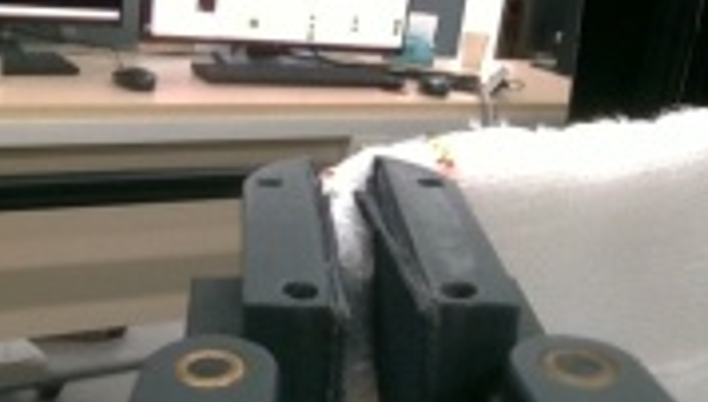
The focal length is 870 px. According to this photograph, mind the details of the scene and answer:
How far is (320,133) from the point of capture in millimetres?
1602

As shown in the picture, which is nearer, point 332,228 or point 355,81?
point 332,228

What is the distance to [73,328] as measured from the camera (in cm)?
149.7

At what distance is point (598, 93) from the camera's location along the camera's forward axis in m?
1.566

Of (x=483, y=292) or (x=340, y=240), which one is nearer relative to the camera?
(x=483, y=292)

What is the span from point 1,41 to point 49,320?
585 millimetres

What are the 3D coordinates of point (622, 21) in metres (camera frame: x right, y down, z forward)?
(0.452, -0.306, 1.526)

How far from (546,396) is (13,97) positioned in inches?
55.56

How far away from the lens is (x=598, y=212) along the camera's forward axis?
0.144 meters

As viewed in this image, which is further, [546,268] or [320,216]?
[546,268]

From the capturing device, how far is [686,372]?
6.32 inches

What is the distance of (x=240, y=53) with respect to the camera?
6.192 ft

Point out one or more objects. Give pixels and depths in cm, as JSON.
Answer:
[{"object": "cloth", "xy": [646, 244], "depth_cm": 15.0}]

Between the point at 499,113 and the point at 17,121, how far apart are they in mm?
975

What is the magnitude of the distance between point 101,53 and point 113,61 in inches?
2.23

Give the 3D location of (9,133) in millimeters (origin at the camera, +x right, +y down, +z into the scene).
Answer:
(-527, -103, 1271)

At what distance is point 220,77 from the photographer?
5.507ft

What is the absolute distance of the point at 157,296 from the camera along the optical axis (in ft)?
5.153
